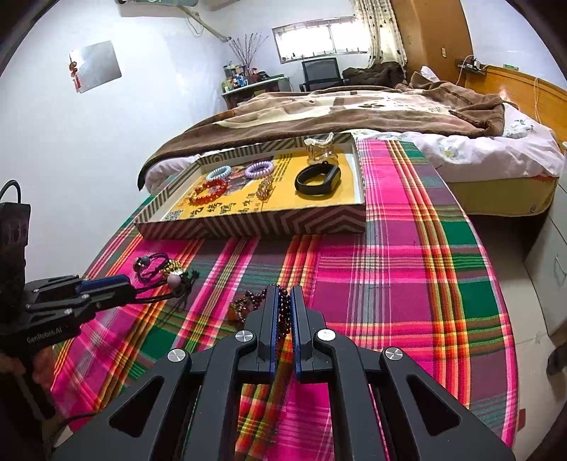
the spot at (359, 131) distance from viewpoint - 561 millimeters
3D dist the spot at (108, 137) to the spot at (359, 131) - 1513 millimeters
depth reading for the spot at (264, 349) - 70 millimeters
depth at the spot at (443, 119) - 604 millimeters
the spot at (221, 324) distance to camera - 167 millimeters
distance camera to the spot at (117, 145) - 1089 millimeters
